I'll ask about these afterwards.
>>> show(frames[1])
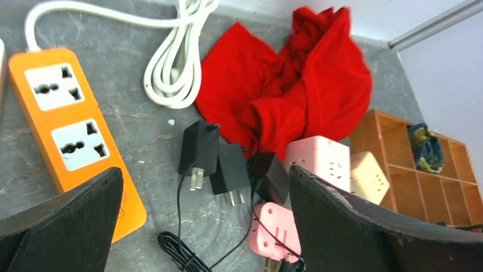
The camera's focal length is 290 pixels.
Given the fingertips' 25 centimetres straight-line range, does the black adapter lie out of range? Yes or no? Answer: No
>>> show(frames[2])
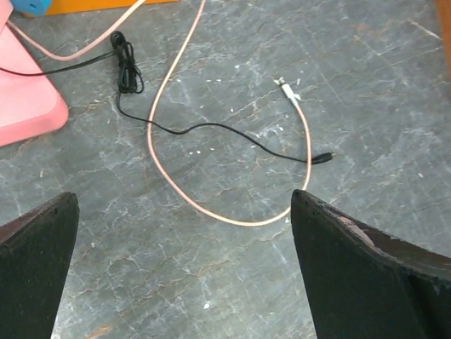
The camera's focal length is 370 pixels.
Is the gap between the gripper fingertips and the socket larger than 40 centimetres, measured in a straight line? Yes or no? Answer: No
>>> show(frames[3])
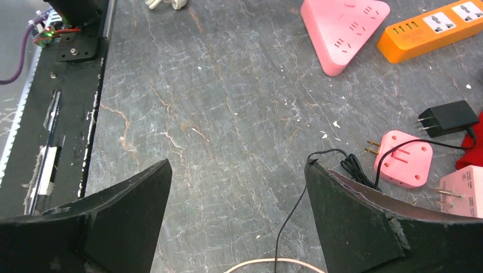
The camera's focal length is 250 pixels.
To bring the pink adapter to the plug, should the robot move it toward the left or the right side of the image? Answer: Right
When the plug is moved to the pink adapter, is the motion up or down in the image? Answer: Up
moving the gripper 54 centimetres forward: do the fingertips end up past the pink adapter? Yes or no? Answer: Yes
